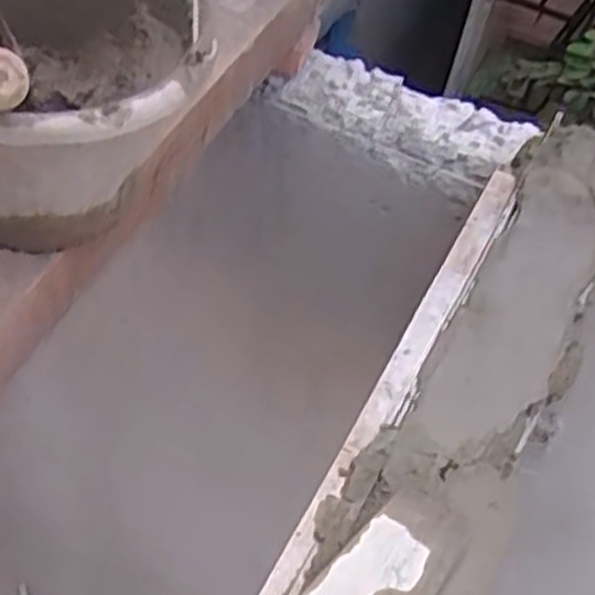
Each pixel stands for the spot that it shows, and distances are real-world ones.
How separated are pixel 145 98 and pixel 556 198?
1.584 ft

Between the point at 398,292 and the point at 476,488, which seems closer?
the point at 476,488

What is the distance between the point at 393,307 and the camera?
1.209 m

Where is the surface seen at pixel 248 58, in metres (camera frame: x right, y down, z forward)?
(-0.051, -0.236, 0.886)

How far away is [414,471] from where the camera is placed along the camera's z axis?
2.210 feet

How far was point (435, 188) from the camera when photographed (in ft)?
3.191

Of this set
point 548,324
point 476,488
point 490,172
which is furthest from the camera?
point 490,172

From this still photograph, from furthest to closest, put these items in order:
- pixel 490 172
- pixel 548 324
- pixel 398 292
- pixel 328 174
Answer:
pixel 398 292, pixel 328 174, pixel 490 172, pixel 548 324

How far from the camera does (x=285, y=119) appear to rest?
3.395ft

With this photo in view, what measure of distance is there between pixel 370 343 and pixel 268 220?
10.10 inches

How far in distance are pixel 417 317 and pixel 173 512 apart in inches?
48.98

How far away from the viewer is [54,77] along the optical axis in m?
0.687

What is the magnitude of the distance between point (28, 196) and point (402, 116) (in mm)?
521

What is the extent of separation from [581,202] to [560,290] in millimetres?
131

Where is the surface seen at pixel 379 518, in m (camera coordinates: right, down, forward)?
(0.060, 0.163, 0.623)

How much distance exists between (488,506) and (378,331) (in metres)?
0.617

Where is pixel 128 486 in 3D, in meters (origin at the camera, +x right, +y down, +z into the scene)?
(-0.381, 0.426, 1.871)

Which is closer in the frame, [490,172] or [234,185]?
[490,172]

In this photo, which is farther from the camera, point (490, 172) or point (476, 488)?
point (490, 172)

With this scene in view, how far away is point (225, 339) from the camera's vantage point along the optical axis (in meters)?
1.465

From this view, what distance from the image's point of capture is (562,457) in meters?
1.196

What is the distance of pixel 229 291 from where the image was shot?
1346 mm

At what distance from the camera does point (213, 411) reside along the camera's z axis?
1.623 metres
